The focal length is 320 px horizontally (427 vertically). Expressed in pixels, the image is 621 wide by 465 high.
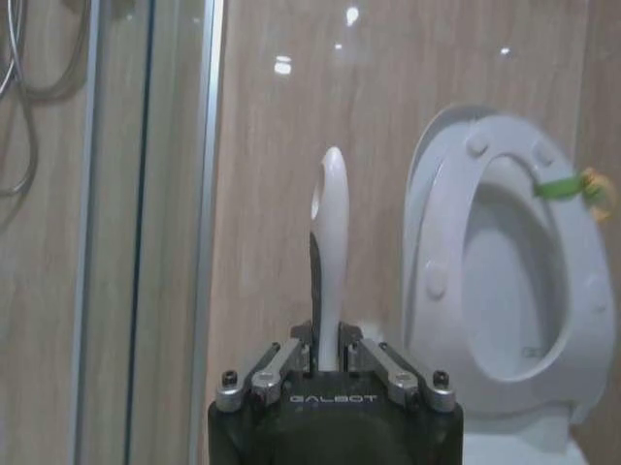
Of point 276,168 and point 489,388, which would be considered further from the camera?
point 276,168

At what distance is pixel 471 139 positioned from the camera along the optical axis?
1.882ft

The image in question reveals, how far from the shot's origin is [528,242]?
640 mm

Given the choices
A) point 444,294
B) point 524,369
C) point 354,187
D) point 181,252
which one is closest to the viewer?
point 444,294

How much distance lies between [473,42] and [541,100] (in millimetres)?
251

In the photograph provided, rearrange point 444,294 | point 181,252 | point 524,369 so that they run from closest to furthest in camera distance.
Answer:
point 444,294
point 524,369
point 181,252

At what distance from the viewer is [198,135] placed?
849mm

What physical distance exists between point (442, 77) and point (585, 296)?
1.918 ft

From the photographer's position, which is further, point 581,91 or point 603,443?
point 581,91

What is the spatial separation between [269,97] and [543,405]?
0.845 m

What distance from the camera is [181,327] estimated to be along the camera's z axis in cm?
82.9

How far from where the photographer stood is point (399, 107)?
36.45 inches

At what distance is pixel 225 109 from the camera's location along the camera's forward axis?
35.58 inches

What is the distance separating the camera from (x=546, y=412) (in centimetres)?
60.0

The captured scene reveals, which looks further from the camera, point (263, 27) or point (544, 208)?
point (263, 27)

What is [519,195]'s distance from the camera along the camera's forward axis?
0.614 meters

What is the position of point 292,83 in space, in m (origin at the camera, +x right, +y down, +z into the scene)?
(-0.059, -0.330, 0.909)

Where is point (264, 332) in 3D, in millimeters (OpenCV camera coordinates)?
(-138, 206, 893)

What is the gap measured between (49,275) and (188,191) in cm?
33.3

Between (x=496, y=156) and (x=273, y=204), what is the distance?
568 millimetres

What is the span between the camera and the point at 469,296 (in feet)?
2.087

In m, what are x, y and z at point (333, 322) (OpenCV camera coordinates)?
(0.012, 0.040, 0.194)

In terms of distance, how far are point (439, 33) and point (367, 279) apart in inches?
23.25
